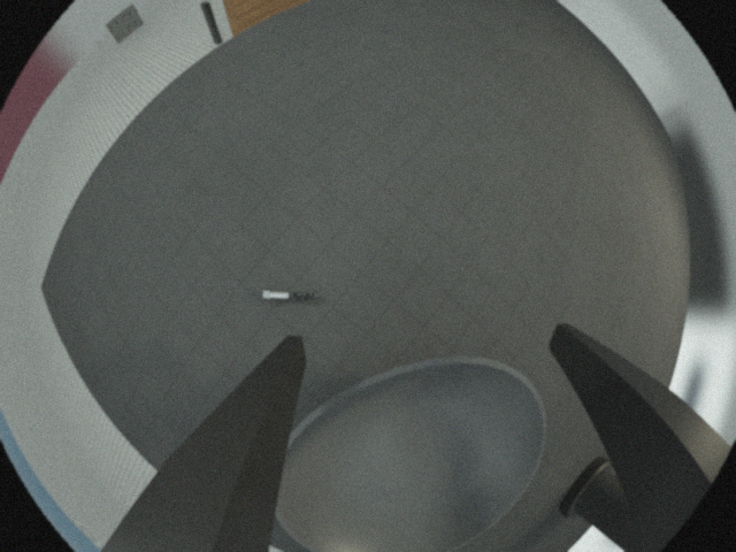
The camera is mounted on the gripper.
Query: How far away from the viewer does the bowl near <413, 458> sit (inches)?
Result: roughly 4.8 inches
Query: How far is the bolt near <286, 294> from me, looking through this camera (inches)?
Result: roughly 4.7 inches
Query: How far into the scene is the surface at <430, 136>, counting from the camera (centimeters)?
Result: roughly 14.3 centimeters
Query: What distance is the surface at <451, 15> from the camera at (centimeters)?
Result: roughly 16.8 centimeters
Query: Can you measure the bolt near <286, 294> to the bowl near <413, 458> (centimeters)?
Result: roughly 12.1 centimeters
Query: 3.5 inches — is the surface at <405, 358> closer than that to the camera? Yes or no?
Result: no
